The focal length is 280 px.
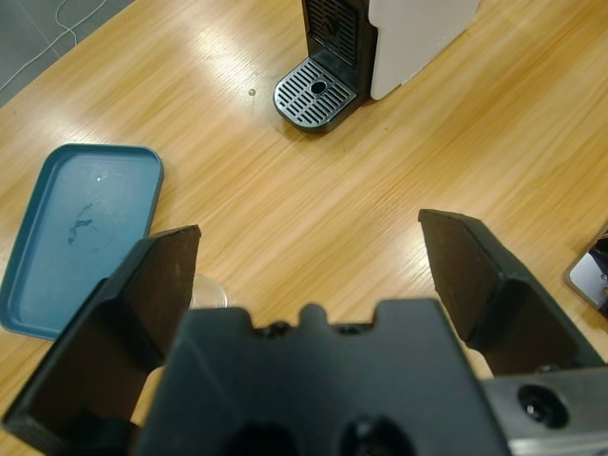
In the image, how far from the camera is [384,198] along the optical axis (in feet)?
1.039

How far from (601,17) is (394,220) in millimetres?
413

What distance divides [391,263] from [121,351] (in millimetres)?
261

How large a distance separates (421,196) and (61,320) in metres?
0.431

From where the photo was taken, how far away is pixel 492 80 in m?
0.339

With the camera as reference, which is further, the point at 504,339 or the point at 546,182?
the point at 546,182

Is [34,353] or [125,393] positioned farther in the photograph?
[34,353]

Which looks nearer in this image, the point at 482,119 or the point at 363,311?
the point at 363,311

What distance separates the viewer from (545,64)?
1.104ft

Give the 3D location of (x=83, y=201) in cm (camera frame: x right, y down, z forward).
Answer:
(-28.5, -5.6, 35.2)

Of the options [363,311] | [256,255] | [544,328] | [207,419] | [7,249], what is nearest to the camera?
[207,419]

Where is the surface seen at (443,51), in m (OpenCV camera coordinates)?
(0.169, -0.247, 0.355)

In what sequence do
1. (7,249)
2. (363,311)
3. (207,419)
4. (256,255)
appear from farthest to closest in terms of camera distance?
(7,249)
(256,255)
(363,311)
(207,419)

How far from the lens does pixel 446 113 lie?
0.334 meters

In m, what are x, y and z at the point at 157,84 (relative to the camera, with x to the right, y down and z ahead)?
(-0.211, -0.224, 0.386)

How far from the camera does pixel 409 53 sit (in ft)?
1.013

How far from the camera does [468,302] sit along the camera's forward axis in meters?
0.087

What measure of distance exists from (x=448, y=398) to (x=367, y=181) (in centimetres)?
30.0

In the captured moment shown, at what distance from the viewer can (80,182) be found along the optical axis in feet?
1.176

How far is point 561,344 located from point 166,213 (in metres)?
0.364

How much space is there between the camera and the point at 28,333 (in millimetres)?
313

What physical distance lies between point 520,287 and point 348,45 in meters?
0.294

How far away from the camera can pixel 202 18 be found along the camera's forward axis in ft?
1.336
